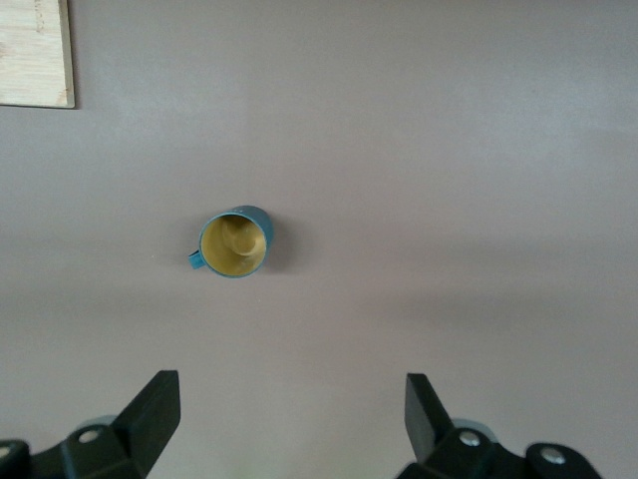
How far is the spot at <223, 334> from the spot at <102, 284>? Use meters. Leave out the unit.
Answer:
0.197
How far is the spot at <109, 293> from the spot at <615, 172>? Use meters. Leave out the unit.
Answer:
0.759
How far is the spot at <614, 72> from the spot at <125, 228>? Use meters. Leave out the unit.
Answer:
0.712
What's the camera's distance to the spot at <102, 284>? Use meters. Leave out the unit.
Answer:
0.577
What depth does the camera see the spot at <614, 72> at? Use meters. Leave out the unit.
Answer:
0.513
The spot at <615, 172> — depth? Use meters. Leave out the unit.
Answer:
0.540
